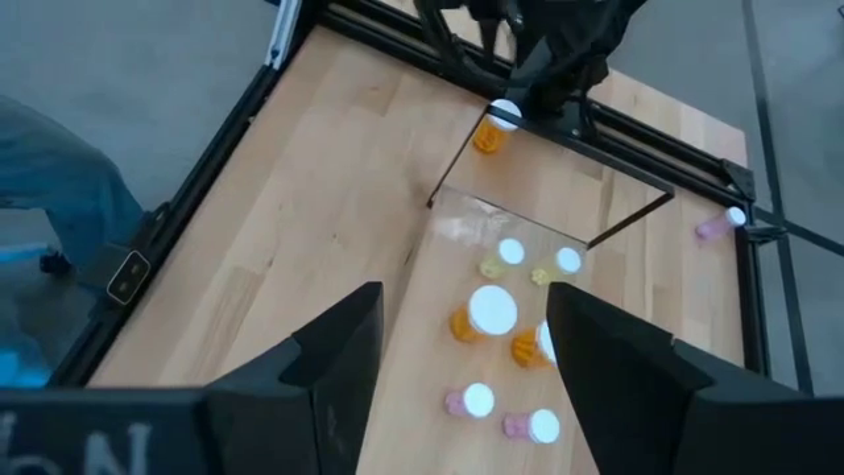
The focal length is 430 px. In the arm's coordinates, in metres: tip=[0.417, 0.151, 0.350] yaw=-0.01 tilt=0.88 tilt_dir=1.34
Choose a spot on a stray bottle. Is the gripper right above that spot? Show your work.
Stray bottle: pixel (505, 257)
Spot straight below the gripper: (338, 421)
Error right in the image ≈ 0.139 m
Error up in the image ≈ 0.140 m
Image right, in the arm's axes = (cos(yaw), sin(yaw)) = (cos(-0.01), sin(-0.01)) = (1.000, -0.010)
Image up, in the arm's axes = (-sin(yaw), cos(yaw)) = (0.010, 1.000)
Move = error right · image right + error up · image up = 0.139 · (1.000, -0.010) + 0.140 · (0.010, 1.000) = (0.140, 0.139) m
Goal = tip + move = (0.417, 0.151) + (0.140, 0.139) = (0.557, 0.290) m
Length of the move = √(0.140² + 0.139²) = 0.197 m
Lined up (within 0.02 m)? 0.197 ≥ 0.02, so no
